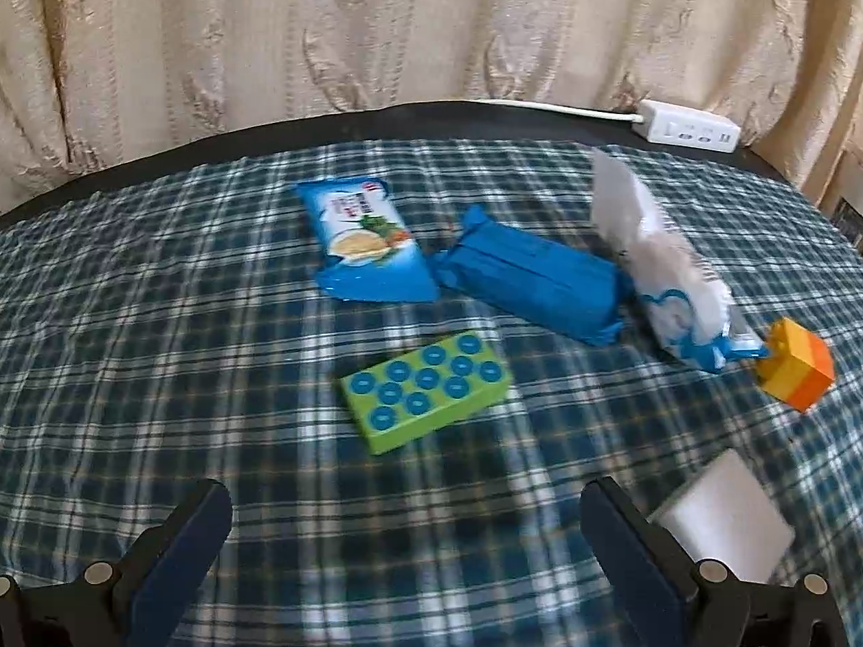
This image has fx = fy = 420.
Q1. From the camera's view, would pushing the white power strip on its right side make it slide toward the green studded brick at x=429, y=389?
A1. Yes.

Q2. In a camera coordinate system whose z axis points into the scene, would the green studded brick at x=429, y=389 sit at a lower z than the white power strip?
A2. Yes.

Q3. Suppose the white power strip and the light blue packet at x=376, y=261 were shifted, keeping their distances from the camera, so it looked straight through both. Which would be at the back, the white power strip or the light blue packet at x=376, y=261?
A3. The white power strip.

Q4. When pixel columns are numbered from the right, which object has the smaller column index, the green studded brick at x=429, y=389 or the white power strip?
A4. The white power strip.

